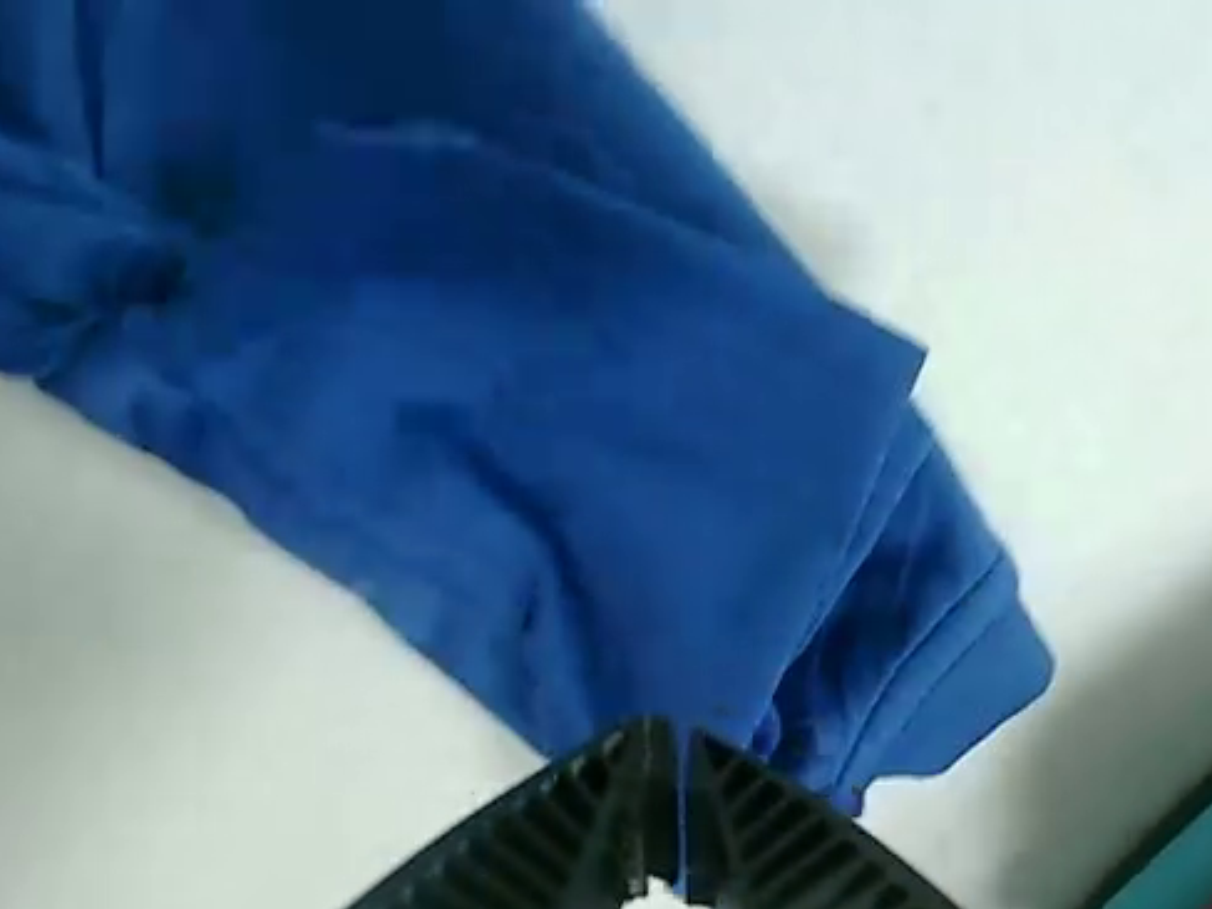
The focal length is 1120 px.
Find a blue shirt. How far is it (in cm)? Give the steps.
Pixel: (468, 376)
Edge pixels: (329, 577), (652, 87)
Apparent size = sqrt((652 - 329)**2 + (577 - 87)**2) = 587 px
Real size ~ 10.4 cm
Distance from the camera = focal length * real size / apparent size = 1120 * 10.4 / 587 = 19.8 cm
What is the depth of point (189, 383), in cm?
19.0
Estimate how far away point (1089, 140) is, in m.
0.216
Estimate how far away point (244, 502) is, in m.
0.201
